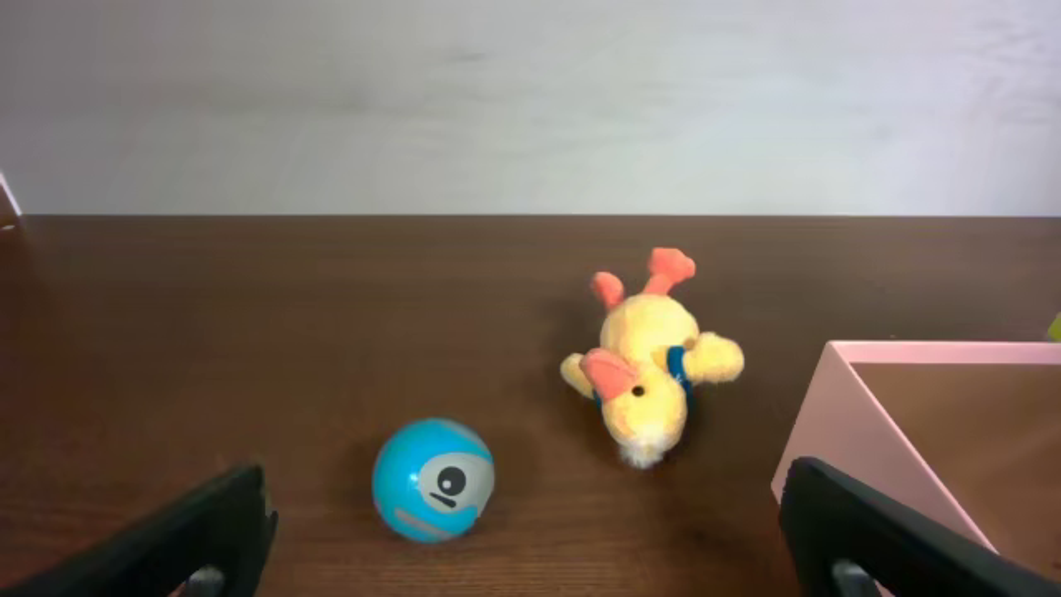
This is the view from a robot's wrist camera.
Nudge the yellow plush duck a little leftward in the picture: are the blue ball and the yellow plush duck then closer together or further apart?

Closer together

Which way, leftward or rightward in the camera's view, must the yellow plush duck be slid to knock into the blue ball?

Leftward

